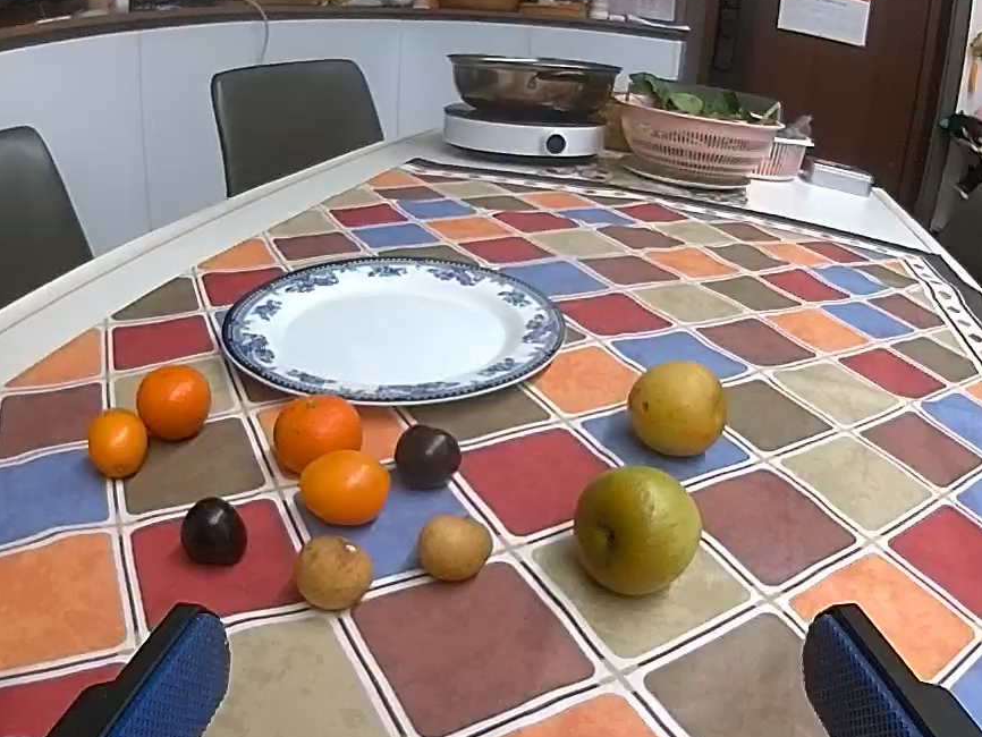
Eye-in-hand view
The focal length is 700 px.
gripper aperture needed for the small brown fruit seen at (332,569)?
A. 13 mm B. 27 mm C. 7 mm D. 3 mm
B.
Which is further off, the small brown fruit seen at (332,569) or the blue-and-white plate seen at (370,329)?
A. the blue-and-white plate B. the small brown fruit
A.
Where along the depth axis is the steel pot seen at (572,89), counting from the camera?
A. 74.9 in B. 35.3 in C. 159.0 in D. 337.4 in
B.
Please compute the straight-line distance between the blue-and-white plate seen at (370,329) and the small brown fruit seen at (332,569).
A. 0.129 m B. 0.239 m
B.
